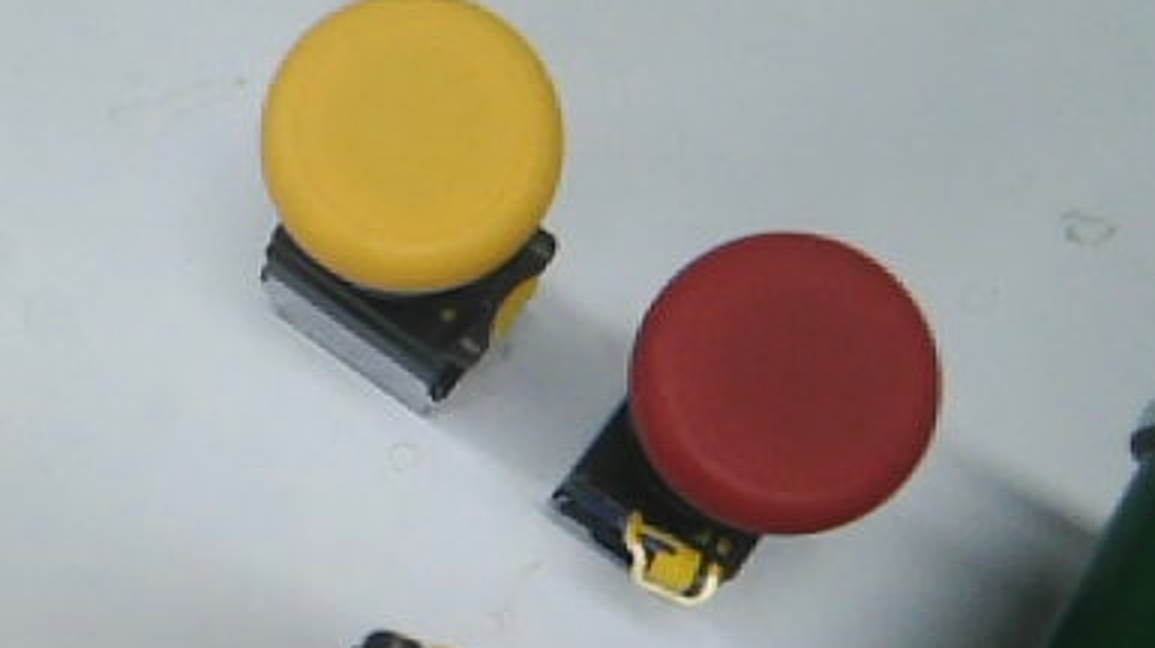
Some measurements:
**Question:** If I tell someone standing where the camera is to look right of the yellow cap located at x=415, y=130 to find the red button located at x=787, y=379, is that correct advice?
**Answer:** yes

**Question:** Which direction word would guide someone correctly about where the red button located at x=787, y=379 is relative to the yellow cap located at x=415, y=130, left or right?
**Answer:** right

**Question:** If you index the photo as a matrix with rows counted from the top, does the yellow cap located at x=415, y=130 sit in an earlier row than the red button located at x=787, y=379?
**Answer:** yes

